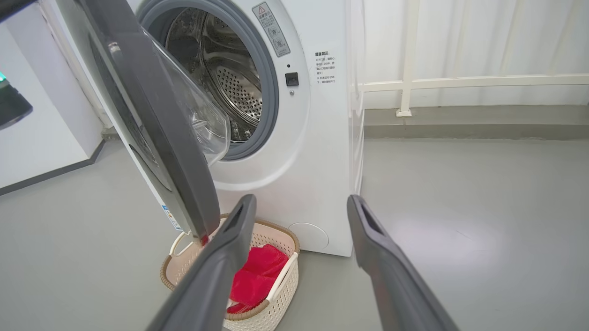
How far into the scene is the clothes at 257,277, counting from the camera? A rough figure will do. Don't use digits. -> Forty-six centimetres
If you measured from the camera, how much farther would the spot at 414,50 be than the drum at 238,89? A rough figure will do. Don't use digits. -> Twenty-two centimetres
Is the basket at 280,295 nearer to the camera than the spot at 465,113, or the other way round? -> The basket at 280,295
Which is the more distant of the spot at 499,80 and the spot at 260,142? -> The spot at 499,80
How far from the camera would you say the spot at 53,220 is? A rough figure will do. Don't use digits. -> Ninety-seven centimetres
